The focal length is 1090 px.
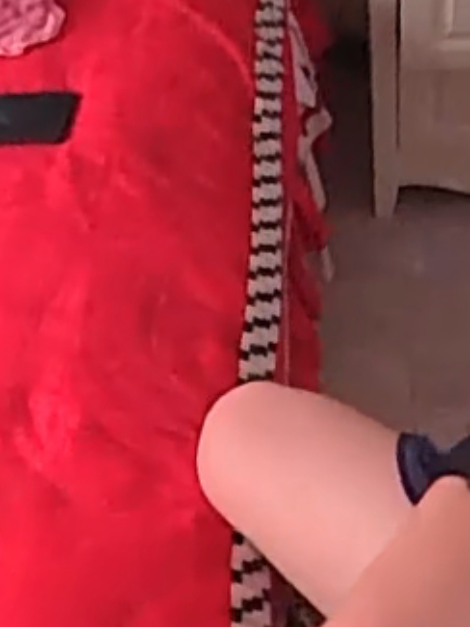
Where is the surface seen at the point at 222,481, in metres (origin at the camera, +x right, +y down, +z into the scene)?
(-0.008, 0.116, 0.754)

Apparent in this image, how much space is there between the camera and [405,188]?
5.148 ft

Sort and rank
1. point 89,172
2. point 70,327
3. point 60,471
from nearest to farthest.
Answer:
point 60,471 → point 70,327 → point 89,172

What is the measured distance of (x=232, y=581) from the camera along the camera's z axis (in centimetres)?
78.5

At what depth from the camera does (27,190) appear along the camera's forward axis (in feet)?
3.439

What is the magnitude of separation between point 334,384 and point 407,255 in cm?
23.5

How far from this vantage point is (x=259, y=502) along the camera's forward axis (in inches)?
29.04

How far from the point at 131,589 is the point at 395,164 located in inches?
36.04

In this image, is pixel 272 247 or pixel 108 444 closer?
pixel 108 444

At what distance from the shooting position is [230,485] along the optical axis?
29.53 inches

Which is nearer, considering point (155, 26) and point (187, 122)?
point (187, 122)

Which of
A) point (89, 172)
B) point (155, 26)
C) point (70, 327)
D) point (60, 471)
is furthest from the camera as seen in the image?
point (155, 26)

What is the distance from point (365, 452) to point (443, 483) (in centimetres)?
25.9

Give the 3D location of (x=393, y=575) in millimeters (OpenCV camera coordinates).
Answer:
(64, 106, 434)

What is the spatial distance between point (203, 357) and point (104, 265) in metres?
0.135

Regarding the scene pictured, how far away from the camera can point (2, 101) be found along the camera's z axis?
1.143 m

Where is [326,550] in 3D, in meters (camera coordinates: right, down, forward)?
(0.060, 0.156, 0.713)

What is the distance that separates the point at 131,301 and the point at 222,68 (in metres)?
0.295

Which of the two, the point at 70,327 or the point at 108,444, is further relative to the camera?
the point at 70,327

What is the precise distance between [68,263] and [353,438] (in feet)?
1.217

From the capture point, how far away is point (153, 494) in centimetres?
81.5

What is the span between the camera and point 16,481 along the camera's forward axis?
825 millimetres

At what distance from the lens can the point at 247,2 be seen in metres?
1.233
